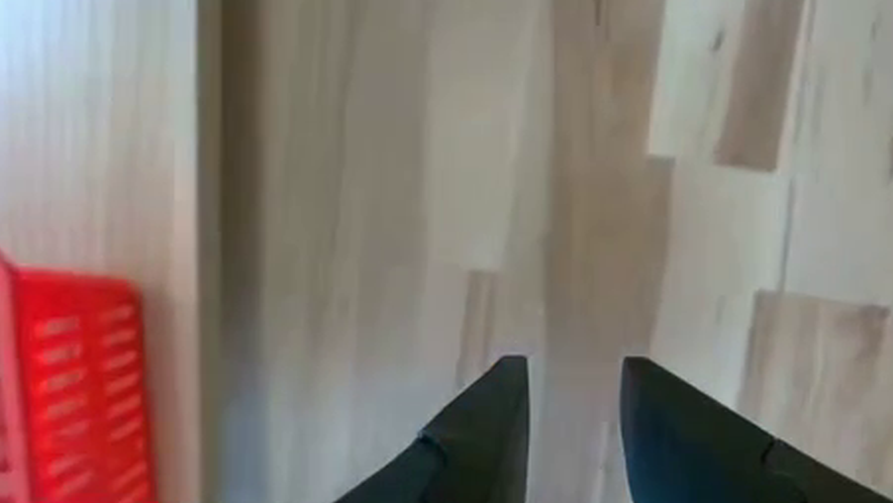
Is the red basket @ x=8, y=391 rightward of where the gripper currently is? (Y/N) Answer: N
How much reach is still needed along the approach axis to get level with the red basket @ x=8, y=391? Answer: 0.037 metres
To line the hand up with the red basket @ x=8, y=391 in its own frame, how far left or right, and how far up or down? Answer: 0.135 metres to the left, 0.023 metres down
